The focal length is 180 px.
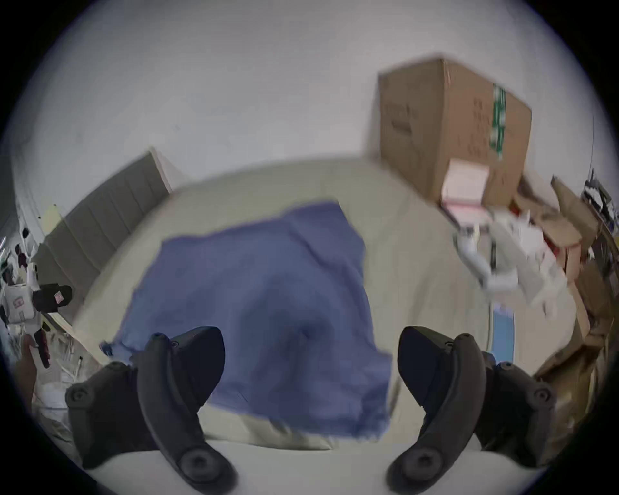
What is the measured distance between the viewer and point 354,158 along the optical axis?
947 millimetres

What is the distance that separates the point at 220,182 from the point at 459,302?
1135mm

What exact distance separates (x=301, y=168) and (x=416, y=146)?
21.89 inches

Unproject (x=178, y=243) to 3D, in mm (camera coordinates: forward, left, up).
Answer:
(510, 437, 14)

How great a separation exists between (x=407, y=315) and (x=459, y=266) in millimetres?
208

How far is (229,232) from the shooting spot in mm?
499

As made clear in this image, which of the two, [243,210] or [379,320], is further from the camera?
[243,210]

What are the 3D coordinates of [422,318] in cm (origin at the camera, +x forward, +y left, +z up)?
(27.4, -20.5, -12.7)

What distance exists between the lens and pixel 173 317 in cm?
29.1

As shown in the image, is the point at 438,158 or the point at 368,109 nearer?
the point at 438,158

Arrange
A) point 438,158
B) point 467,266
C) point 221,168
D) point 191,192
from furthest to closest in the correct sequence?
point 221,168 > point 191,192 > point 438,158 > point 467,266

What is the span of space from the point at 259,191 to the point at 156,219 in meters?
0.593

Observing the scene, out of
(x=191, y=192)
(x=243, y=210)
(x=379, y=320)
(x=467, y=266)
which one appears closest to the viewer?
(x=379, y=320)

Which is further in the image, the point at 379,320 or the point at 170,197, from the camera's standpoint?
the point at 170,197

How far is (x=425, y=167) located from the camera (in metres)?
0.525

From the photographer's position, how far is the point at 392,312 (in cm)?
29.5

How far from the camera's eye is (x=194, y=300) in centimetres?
34.5

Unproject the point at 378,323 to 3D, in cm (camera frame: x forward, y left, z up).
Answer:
(28.4, -12.0, -13.0)

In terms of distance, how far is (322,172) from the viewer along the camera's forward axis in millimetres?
797

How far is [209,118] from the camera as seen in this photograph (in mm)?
812

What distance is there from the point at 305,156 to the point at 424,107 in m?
0.729

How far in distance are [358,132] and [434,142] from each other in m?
0.592

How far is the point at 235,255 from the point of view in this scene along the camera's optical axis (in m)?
0.426
